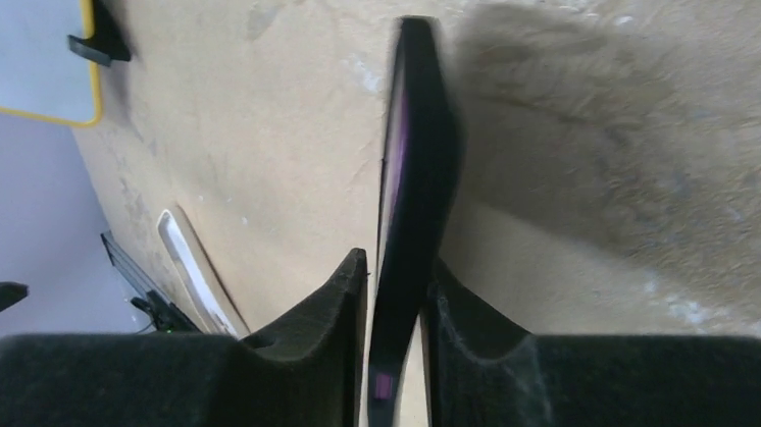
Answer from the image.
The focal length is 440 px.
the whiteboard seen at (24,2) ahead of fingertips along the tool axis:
0.226 m
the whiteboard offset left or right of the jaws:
left 0.261 m
